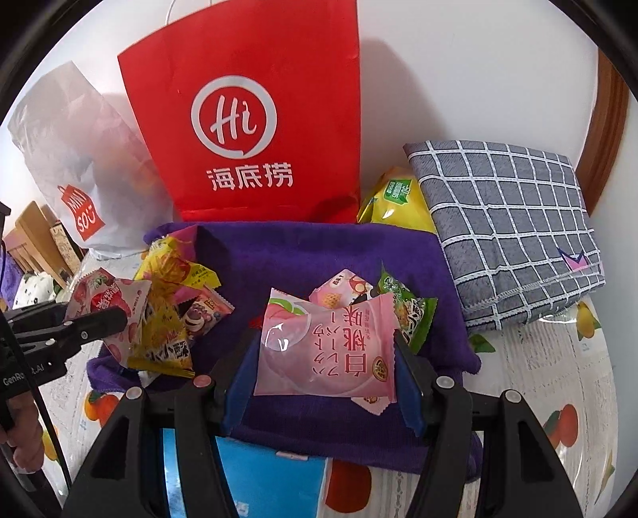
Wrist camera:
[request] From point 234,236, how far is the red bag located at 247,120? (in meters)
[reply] Approx. 0.135 m.
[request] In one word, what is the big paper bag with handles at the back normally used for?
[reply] Carrying
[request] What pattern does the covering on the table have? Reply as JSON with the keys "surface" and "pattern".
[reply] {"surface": "table covering", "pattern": "fruit and printed text"}
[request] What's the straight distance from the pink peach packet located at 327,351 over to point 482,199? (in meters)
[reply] Approx. 0.259 m.
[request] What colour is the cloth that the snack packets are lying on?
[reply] The cloth is purple.
